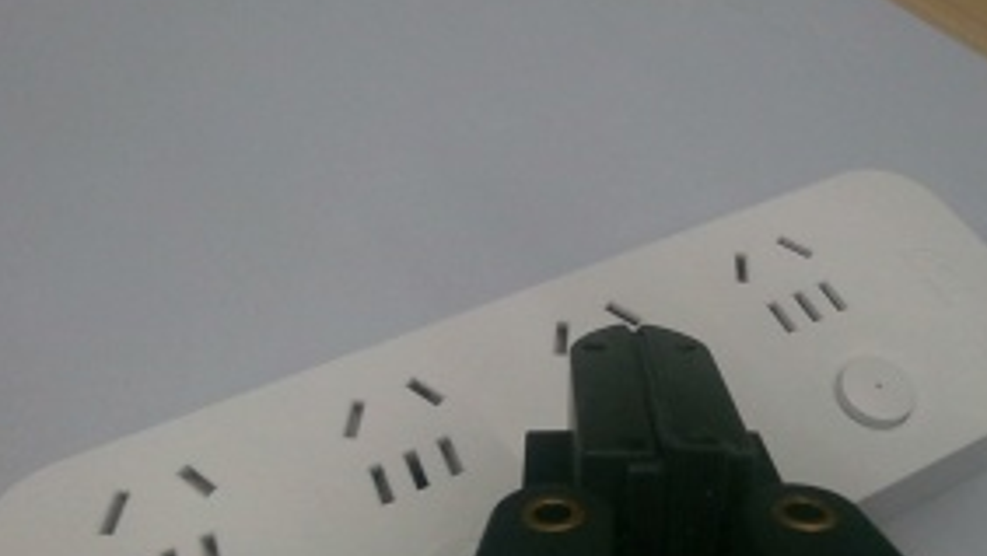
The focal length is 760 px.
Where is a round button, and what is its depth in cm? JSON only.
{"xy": [876, 389], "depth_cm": 14.4}
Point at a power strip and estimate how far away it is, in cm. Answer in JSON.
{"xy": [299, 505], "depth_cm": 13.0}
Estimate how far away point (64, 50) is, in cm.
24.2
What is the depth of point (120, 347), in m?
0.183
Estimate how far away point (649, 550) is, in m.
0.073
